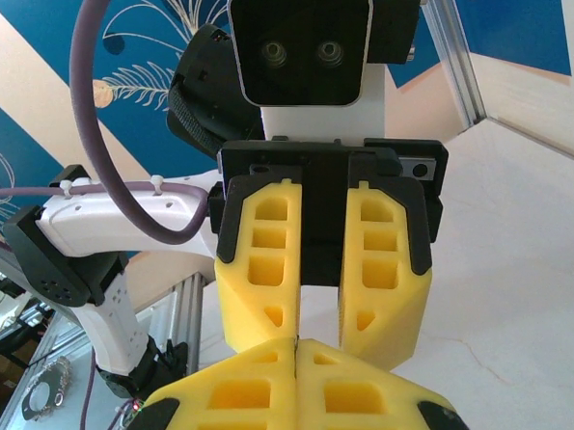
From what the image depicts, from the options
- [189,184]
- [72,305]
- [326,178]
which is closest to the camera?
[326,178]

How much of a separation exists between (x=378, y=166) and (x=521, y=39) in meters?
0.58

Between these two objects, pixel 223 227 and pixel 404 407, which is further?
pixel 223 227

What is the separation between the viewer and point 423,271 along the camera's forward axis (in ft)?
0.35

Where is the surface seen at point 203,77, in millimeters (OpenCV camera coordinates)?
(-46, -76, 211)

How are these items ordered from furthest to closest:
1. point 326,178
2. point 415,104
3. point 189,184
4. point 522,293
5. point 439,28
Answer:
1. point 415,104
2. point 439,28
3. point 522,293
4. point 189,184
5. point 326,178

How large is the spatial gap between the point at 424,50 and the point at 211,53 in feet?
2.17

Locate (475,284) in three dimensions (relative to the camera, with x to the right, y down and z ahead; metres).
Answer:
(0.254, 0.094, 0.503)

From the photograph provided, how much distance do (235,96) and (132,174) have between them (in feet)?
2.09

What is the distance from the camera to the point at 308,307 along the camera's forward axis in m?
0.64

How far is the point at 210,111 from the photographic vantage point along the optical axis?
0.22m

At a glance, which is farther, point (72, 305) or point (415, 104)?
point (415, 104)

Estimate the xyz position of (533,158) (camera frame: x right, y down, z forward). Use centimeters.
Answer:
(40.6, -9.3, 61.2)

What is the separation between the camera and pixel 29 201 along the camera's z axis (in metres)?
0.73

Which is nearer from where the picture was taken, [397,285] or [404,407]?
[404,407]

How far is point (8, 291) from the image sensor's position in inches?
52.15

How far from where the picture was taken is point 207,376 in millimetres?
71

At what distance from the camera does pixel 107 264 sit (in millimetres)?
411

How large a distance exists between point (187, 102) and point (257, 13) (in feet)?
0.36

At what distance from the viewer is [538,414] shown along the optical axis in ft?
1.19

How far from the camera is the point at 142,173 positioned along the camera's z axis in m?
0.78

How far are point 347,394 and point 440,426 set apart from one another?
0.75 inches
